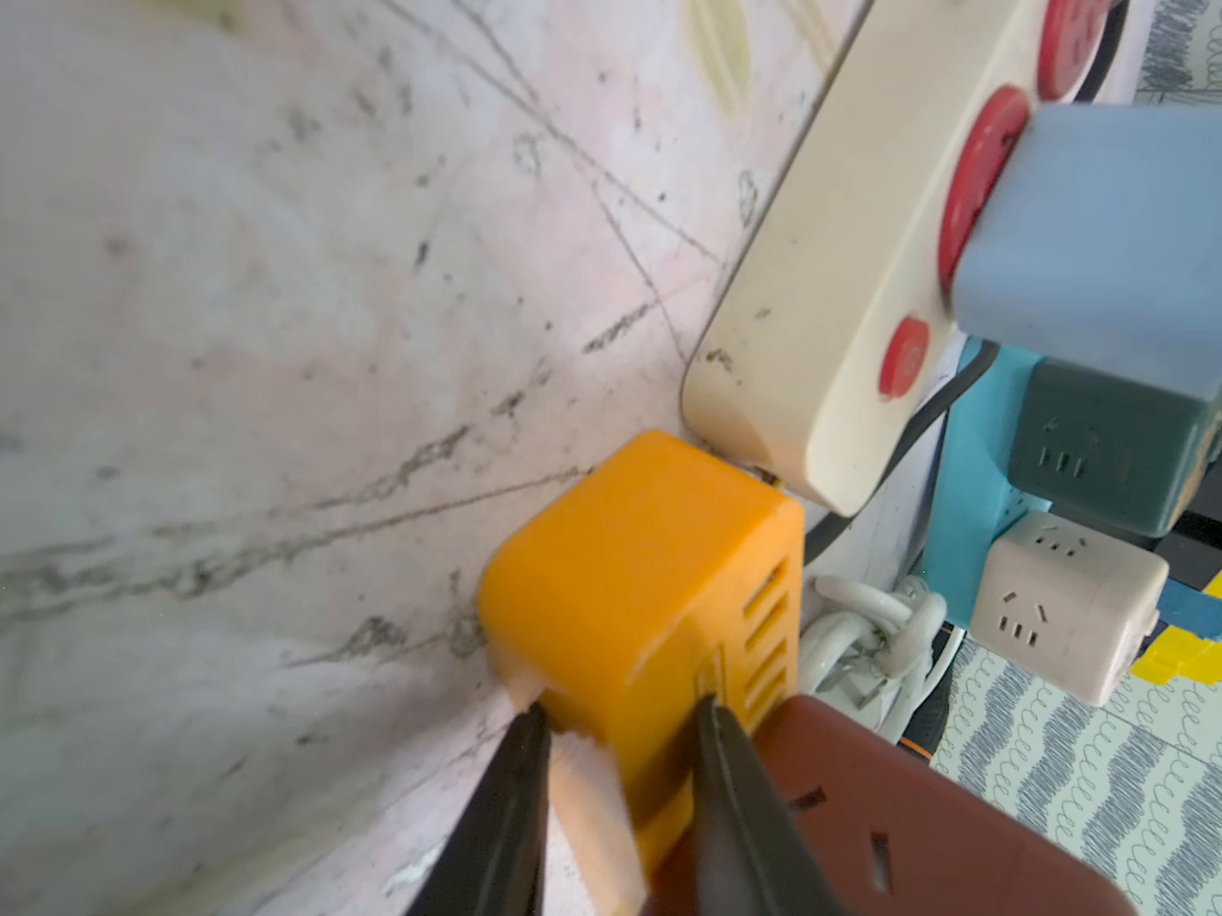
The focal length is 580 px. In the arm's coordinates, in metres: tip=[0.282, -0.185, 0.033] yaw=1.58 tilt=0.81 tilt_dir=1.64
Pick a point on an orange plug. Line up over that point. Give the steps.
Orange plug: at (638, 566)
Spot straight below the gripper: (621, 744)
Offset right in the picture ~ 0.004 m
Offset up in the picture ~ 0.031 m
Picture right, in the arm's axes = (cos(yaw), sin(yaw)) = (cos(1.58), sin(1.58)) = (-0.009, 1.000)
Picture up, in the arm's axes = (-sin(yaw), cos(yaw)) = (-1.000, -0.009)
Move = offset right * picture right + offset up * picture up = 0.004 * (-0.009, 1.000) + 0.031 * (-1.000, -0.009) = (-0.031, 0.004) m
New position = tip + move = (0.282, -0.185) + (-0.031, 0.004) = (0.251, -0.181) m
Length of the move = sqrt((-0.031)**2 + 0.004**2) = 0.031 m
Lined up already (within 0.02 m)? 0.031 >= 0.02, so no
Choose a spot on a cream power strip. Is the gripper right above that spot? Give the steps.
Cream power strip: at (836, 272)
Spot straight below the gripper: (621, 744)
Offset right in the picture ~ 0.058 m
Offset up in the picture ~ 0.063 m
Picture right, in the arm's axes = (cos(yaw), sin(yaw)) = (cos(1.58), sin(1.58)) = (-0.009, 1.000)
Picture up, in the arm's axes = (-sin(yaw), cos(yaw)) = (-1.000, -0.009)
Move = offset right * picture right + offset up * picture up = 0.058 * (-0.009, 1.000) + 0.063 * (-1.000, -0.009) = (-0.064, 0.057) m
New position = tip + move = (0.282, -0.185) + (-0.064, 0.057) = (0.218, -0.128) m
Length of the move = sqrt((-0.064)**2 + 0.057**2) = 0.086 m
Lined up (within 0.02 m)? 0.086 >= 0.02, so no
